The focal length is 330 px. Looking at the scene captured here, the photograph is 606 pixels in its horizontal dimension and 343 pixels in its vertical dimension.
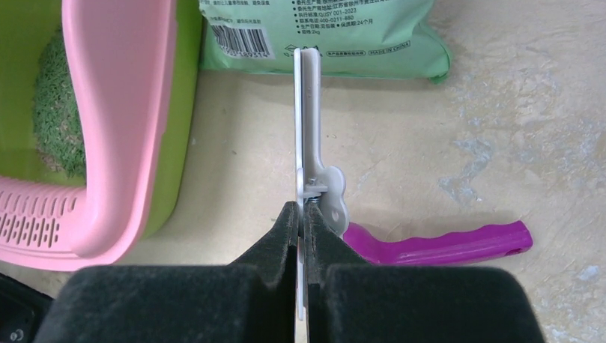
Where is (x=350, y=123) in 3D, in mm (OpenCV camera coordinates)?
(45, -46, 308)

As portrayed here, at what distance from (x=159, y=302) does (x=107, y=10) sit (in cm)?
27.6

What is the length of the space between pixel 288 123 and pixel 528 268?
24.4 centimetres

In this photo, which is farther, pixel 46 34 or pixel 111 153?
pixel 46 34

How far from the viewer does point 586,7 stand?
0.857 feet

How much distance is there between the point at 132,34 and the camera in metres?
0.255

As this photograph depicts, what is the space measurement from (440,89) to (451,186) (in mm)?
87

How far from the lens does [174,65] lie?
0.282 metres

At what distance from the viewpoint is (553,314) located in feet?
0.823

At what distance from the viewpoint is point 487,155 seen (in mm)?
273

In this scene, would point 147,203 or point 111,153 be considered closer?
point 111,153

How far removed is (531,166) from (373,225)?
138mm

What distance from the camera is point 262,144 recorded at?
0.333 m

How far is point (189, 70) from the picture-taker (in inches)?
12.59

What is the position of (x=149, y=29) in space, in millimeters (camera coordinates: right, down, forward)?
(-126, -116, 266)

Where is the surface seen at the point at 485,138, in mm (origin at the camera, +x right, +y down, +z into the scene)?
(155, -28, 274)

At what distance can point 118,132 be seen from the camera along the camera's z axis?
25.3cm

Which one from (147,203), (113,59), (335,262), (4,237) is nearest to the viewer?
(335,262)

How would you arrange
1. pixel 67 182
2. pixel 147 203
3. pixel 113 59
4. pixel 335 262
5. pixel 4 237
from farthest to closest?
pixel 67 182 → pixel 4 237 → pixel 147 203 → pixel 113 59 → pixel 335 262

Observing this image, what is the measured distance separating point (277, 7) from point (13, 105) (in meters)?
0.387

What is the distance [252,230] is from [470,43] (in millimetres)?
266

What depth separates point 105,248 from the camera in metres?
0.273

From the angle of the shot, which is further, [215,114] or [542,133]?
[215,114]
